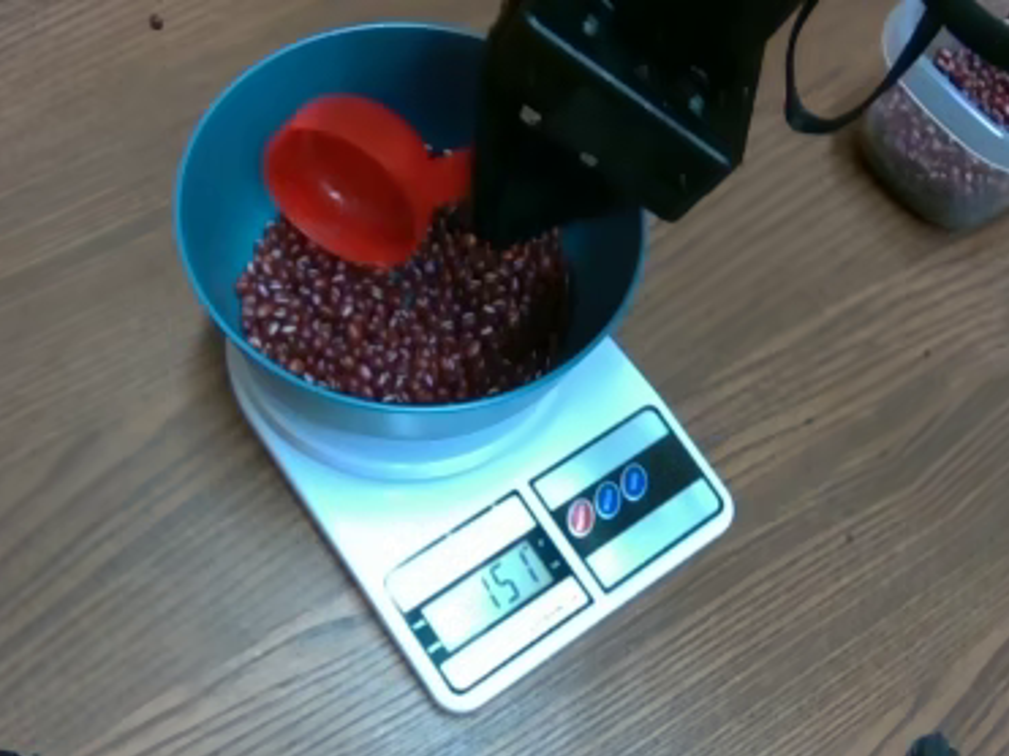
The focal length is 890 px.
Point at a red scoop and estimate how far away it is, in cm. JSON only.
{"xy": [357, 186], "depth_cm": 31.9}
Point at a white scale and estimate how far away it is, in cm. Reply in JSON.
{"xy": [504, 531], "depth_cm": 35.6}
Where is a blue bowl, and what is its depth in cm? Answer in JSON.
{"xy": [406, 66], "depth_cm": 34.9}
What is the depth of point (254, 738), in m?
0.34
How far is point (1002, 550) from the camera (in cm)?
39.8
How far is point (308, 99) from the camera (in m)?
0.35
